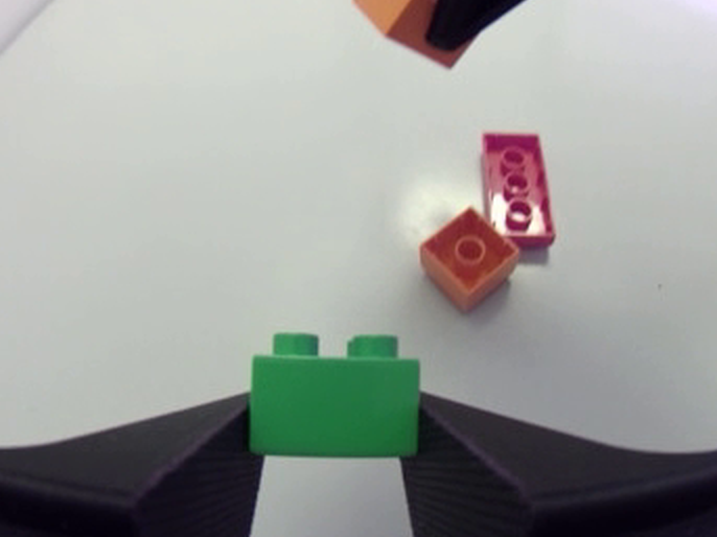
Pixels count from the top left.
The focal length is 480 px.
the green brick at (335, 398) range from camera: 97 millimetres.
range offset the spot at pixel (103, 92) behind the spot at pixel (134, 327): 104 millimetres.
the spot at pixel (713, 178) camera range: 219 millimetres.
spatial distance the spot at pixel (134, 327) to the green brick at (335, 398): 174 millimetres.
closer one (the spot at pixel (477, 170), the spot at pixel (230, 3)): The spot at pixel (477, 170).
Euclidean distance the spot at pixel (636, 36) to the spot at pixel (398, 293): 272 millimetres.
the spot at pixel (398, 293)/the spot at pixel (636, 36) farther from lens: The spot at pixel (636, 36).
